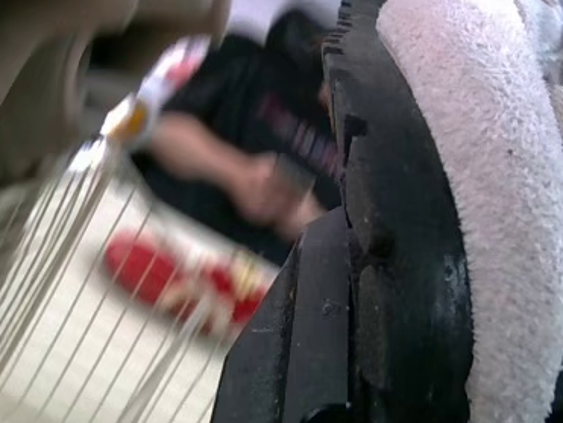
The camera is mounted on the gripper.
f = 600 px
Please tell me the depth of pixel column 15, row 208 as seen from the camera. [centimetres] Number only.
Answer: 22.5
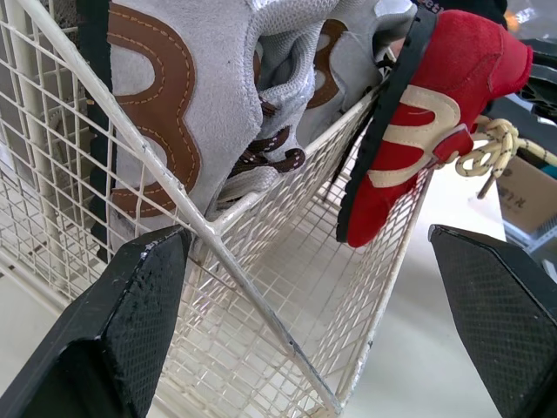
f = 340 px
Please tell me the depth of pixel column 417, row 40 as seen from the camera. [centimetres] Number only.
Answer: 17.8
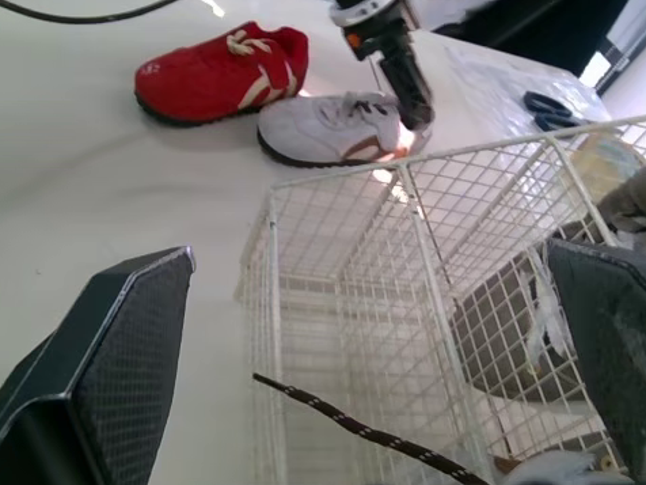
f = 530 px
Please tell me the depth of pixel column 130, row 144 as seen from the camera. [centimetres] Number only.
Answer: 41.7
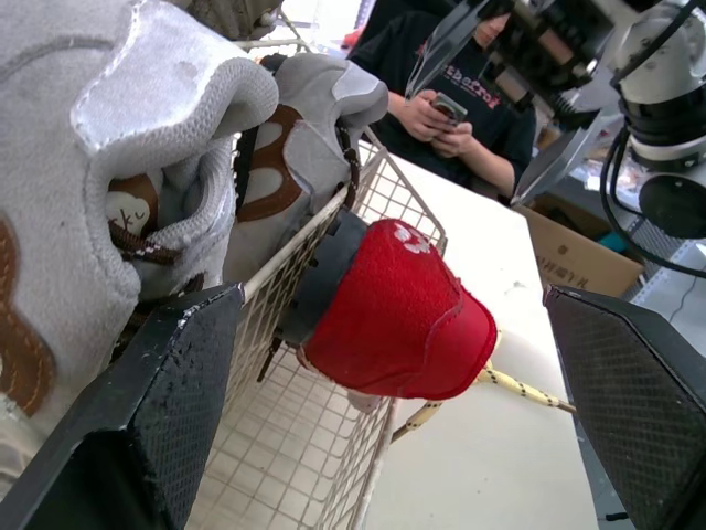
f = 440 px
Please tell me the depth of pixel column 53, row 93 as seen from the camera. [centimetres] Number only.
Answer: 7.5
